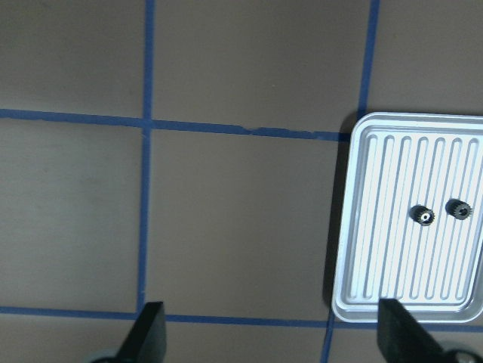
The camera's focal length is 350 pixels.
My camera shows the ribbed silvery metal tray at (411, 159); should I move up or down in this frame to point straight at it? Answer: up
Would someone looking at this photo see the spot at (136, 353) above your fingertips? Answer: no
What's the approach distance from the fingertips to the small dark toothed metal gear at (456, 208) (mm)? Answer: 254
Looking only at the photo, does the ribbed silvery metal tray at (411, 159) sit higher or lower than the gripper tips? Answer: higher
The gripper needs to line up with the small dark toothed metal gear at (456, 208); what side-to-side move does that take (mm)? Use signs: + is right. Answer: 239
